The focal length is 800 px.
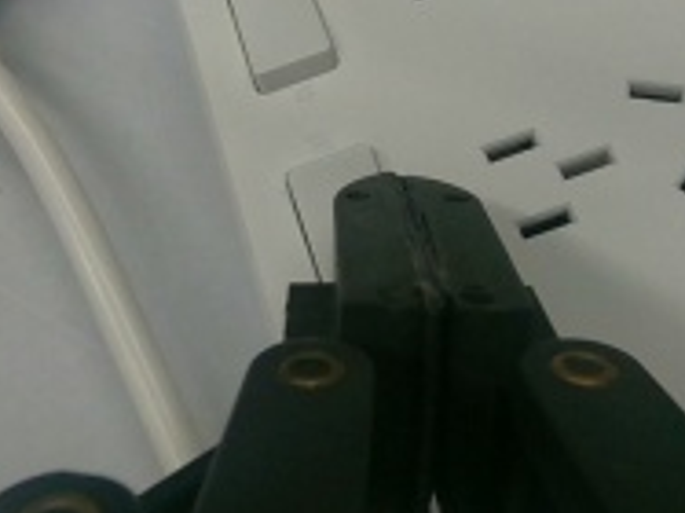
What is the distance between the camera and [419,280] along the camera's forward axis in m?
0.08

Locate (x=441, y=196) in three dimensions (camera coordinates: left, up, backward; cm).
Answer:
(-1.2, 0.7, -9.4)

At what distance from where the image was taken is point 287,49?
0.409 feet

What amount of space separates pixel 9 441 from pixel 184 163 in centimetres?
5.8

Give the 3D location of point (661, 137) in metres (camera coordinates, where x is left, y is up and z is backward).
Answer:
(-0.046, 0.017, -0.115)

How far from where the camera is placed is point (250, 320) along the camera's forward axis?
140 millimetres

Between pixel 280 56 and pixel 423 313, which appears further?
pixel 280 56

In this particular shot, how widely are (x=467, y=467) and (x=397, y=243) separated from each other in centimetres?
2.3

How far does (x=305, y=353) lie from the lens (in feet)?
0.24

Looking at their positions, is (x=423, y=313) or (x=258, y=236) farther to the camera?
(x=258, y=236)

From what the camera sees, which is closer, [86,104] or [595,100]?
[595,100]

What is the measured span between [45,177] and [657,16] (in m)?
0.10

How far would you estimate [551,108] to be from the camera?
119 mm

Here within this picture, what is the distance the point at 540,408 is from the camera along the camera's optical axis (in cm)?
6.7

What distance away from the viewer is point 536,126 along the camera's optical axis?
0.387 feet

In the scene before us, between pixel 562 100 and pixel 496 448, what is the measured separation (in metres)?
0.06

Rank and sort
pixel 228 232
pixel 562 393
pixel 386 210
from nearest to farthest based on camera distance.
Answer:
pixel 562 393 → pixel 386 210 → pixel 228 232

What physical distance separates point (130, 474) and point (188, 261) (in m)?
0.04

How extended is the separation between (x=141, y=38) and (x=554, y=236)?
0.10 meters

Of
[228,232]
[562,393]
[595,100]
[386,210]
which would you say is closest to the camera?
[562,393]

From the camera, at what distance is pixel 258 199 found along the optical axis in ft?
0.39

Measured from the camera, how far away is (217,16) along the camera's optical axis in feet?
0.43

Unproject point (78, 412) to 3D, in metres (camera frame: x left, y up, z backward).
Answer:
(0.045, -0.027, -0.139)
